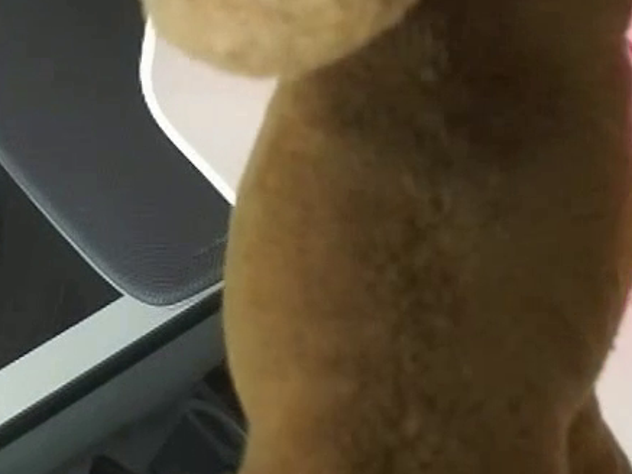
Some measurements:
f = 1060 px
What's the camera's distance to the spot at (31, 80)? Approximately 0.783m.
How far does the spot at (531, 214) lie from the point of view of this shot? The spot at (531, 214) sits about 0.118m away.
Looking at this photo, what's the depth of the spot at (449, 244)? Estimated at 0.116m.
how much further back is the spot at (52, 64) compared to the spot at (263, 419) by 0.668m
